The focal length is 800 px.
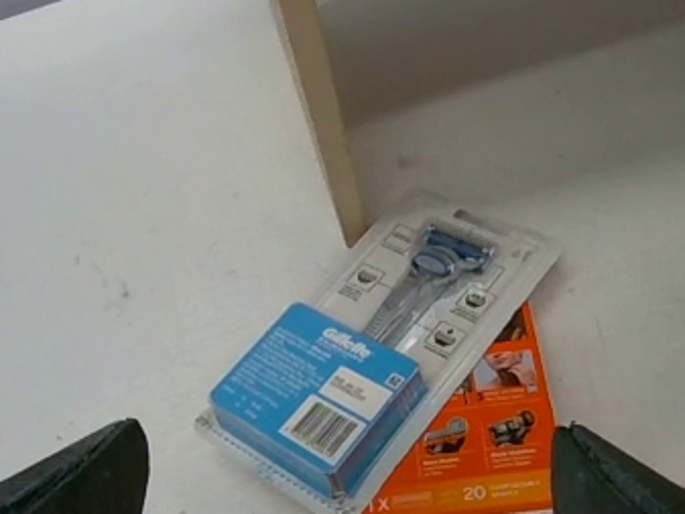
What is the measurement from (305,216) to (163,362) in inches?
4.89

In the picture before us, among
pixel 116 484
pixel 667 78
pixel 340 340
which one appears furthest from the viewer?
pixel 667 78

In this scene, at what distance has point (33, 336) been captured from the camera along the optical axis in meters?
0.487

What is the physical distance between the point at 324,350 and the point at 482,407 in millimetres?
81

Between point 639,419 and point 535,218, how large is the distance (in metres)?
0.136

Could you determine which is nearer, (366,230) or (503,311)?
(503,311)

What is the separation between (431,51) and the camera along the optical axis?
56.1 centimetres

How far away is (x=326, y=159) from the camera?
16.26 inches

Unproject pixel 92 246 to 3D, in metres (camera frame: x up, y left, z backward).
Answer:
(0.005, 0.158, -0.516)

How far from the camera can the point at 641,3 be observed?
55.4cm

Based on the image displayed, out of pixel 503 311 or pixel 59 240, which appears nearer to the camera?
pixel 503 311

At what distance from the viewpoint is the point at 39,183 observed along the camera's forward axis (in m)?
0.552

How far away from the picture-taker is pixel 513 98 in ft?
1.729

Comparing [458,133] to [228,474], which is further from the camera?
[458,133]

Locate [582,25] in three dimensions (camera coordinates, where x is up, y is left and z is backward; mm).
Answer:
(155, -163, -552)

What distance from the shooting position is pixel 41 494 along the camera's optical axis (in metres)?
0.103

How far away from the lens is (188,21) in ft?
2.013

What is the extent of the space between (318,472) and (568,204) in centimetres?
23.3

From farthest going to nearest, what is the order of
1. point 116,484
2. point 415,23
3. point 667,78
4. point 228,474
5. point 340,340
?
point 415,23 > point 667,78 > point 228,474 > point 340,340 > point 116,484

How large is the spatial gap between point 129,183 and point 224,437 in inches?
8.63

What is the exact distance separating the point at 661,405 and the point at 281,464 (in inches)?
7.81

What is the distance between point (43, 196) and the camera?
1.790 ft

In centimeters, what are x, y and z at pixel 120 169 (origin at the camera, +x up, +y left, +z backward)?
(5.7, 14.7, -54.7)
